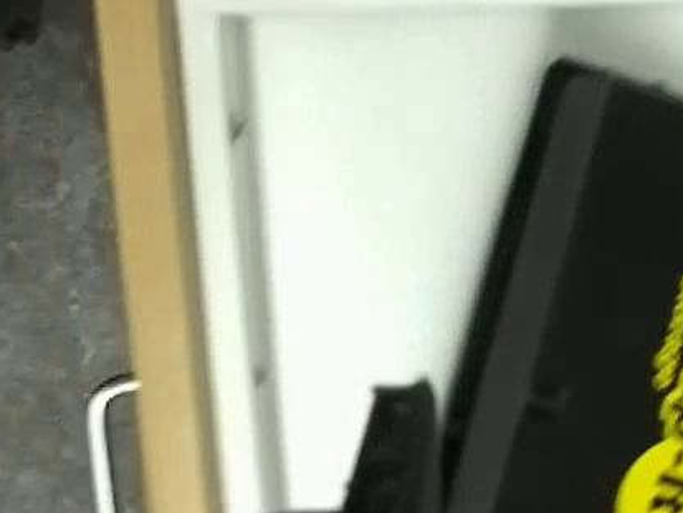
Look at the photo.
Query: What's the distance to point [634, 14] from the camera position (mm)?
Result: 489 millimetres
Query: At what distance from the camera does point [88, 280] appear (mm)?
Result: 1240 millimetres
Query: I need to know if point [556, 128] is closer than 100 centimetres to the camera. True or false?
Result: true
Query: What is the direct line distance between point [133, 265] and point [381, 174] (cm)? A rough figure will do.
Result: 15 centimetres
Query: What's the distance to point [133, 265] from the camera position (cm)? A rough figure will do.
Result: 38 centimetres
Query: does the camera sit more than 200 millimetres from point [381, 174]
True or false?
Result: true
